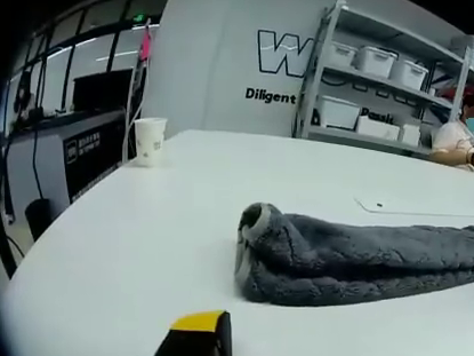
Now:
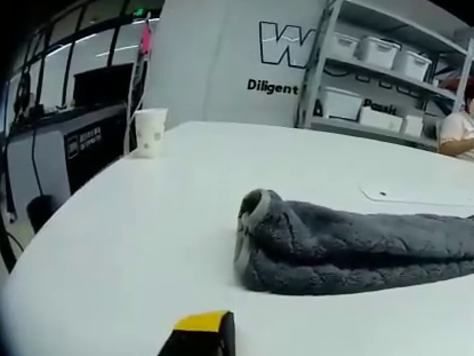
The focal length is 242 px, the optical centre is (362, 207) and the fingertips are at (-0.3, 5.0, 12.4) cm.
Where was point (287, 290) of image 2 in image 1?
[287, 301]
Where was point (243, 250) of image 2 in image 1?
[244, 262]
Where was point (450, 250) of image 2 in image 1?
[446, 261]
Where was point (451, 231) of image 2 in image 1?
[447, 242]
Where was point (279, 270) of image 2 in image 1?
[279, 282]
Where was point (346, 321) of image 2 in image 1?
[345, 331]
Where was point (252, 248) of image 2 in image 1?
[253, 261]
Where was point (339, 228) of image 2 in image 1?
[338, 241]
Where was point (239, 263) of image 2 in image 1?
[239, 275]
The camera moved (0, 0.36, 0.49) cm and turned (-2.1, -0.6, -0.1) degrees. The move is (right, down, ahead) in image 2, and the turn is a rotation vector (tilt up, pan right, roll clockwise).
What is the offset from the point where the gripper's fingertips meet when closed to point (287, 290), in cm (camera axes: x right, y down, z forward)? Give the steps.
In image 1: (287, 301)
Lens distortion: too large to triangulate
Estimated depth ≈ 15.9 cm
Right of the camera ≈ -5.3 cm
Down from the camera ≈ 5.9 cm
From the fingertips = (right, down, depth) - fingertips = (-5.3, 5.9, 15.9) - (-0.3, 5.0, 12.4) = (-5.0, 0.9, 3.5) cm
Between the fingers? no
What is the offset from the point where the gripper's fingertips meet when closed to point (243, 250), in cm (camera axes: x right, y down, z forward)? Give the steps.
In image 1: (244, 262)
Lens distortion: too large to triangulate
Estimated depth ≈ 15.3 cm
Right of the camera ≈ -8.3 cm
Down from the camera ≈ 3.0 cm
From the fingertips = (right, down, depth) - fingertips = (-8.3, 3.0, 15.3) - (-0.3, 5.0, 12.4) = (-8.0, -2.0, 2.9) cm
Between the fingers? no
